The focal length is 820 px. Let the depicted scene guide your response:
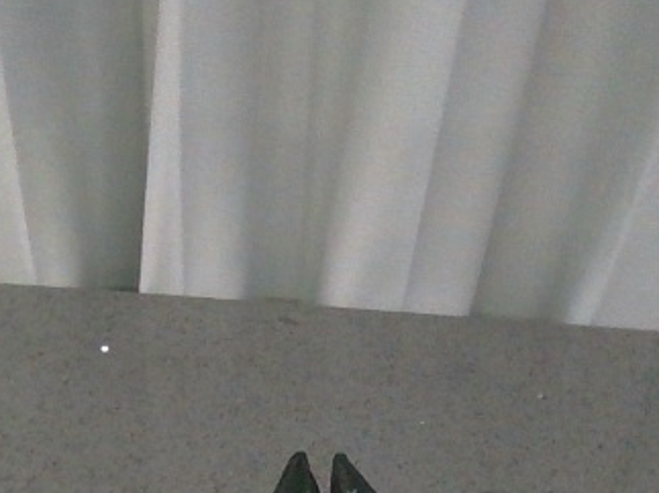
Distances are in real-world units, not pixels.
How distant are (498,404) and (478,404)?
15mm

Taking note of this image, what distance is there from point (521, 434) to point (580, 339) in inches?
5.75

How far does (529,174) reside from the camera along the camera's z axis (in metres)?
0.629

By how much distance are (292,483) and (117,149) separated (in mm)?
572

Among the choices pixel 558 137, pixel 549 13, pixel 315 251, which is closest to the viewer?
pixel 549 13

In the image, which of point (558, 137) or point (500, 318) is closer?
point (558, 137)

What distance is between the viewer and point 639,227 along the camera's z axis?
0.636m

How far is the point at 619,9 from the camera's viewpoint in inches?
22.48

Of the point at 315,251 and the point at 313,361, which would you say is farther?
the point at 315,251

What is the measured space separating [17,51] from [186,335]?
234 mm

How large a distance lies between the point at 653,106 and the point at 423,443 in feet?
0.923

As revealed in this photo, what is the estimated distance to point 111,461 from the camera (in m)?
0.476

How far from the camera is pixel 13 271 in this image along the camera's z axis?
2.092 feet

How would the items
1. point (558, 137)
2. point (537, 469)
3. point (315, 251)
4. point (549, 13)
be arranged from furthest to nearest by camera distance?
point (315, 251)
point (558, 137)
point (549, 13)
point (537, 469)

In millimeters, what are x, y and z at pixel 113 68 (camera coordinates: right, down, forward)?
(-159, -131, 596)

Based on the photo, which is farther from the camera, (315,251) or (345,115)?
(315,251)

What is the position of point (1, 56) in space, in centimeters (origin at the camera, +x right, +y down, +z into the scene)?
(-22.0, -12.8, 53.3)

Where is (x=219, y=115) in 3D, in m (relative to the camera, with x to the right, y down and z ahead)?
(-0.078, -0.091, 0.573)

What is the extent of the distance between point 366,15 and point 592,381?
30.6cm

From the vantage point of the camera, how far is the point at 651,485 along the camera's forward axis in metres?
0.517

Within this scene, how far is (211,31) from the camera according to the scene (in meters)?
0.541

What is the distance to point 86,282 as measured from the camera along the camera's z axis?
0.666 meters

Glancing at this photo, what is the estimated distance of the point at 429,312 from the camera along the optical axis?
2.203ft
